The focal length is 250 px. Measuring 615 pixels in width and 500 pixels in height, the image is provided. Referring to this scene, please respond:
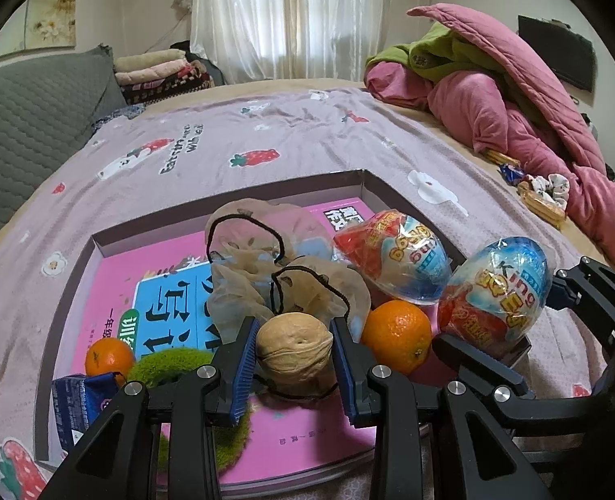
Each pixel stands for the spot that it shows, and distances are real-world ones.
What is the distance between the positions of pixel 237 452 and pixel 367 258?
120 millimetres

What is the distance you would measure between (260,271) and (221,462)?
96 mm

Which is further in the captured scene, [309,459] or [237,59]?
[237,59]

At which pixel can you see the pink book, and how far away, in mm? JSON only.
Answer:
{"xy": [146, 281], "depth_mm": 179}

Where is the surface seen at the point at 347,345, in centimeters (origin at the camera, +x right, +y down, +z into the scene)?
(1.6, 3.7, 9.3)

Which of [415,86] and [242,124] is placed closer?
[242,124]

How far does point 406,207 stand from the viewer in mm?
203

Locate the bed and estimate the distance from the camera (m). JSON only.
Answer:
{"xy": [260, 115], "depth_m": 0.522}

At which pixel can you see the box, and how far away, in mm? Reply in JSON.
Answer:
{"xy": [365, 183], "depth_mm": 251}

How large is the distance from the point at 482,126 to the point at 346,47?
2.563 meters

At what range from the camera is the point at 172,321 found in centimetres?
15.0

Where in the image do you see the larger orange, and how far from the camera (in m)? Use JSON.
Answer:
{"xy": [396, 336], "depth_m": 0.104}

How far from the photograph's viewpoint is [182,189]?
0.962ft

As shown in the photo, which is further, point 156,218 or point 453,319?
point 156,218

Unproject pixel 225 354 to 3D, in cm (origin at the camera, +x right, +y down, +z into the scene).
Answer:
(-3.1, 3.9, 8.5)

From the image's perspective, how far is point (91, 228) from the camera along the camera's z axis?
0.232 meters

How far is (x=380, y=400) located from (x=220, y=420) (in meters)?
0.050

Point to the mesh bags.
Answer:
(284, 273)

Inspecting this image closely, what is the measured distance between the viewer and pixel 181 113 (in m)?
0.614

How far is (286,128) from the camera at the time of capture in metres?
0.451

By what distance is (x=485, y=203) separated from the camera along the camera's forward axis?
26.9 centimetres

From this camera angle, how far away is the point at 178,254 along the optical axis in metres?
0.202
